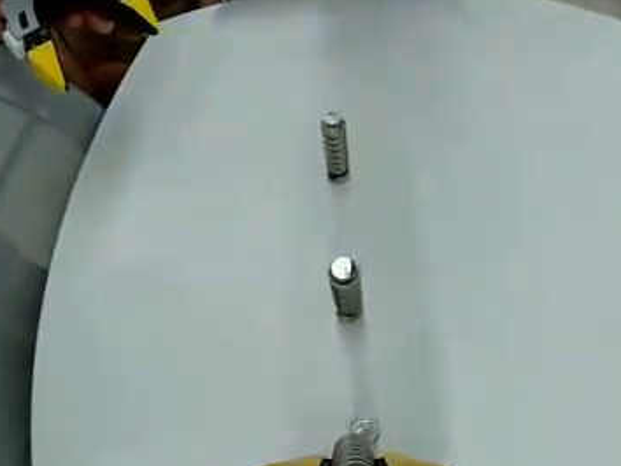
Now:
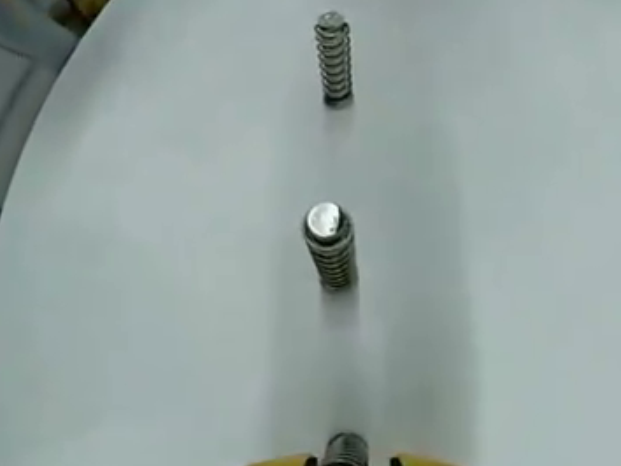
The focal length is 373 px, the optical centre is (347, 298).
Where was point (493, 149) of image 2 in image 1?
[463, 205]
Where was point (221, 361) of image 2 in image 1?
[260, 384]
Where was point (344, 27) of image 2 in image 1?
[342, 122]
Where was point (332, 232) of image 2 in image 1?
[347, 275]
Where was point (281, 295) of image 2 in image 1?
[305, 330]
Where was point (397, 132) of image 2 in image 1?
[386, 197]
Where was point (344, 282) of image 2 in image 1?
[354, 314]
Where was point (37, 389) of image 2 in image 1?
[91, 418]
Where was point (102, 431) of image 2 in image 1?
[156, 448]
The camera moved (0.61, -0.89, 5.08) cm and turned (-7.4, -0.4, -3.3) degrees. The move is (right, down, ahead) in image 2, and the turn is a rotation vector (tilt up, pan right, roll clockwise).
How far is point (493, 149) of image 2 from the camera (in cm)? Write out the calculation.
In image 1: (463, 205)
Lens distortion: too large to triangulate
Estimated depth ≈ 17.8 cm
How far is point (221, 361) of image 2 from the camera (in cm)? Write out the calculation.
In image 1: (260, 384)
Lens distortion: small
With the camera's turn undone = (260, 384) rotated by (7.4, 0.4, 3.3) degrees = (261, 329)
Parallax in x = 261 - 221 = 40 px
Pixels from centre = 261 - 347 = -86 px
Depth = (focal length · move right - pixels from centre · move ahead) / parallax = (373 · 0.61 - (-86) · 5.08) / 40 = (227.53 - (-436.88)) / 40 = 664.41 / 40 = 16.6 cm
